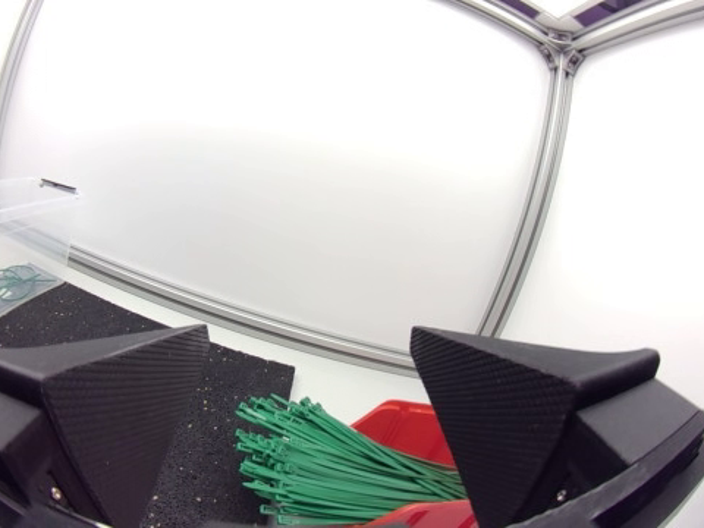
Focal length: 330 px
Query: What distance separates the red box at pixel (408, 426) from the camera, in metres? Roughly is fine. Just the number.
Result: 0.34
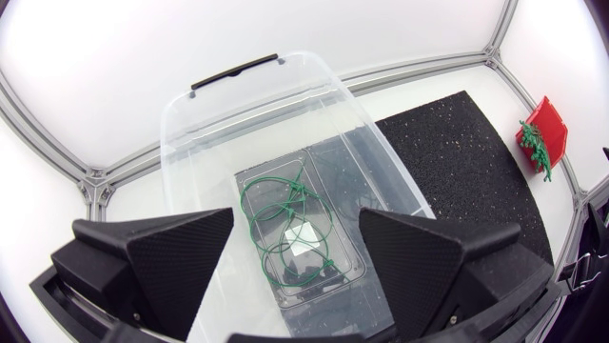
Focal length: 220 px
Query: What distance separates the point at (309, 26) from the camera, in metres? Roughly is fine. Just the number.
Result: 0.32
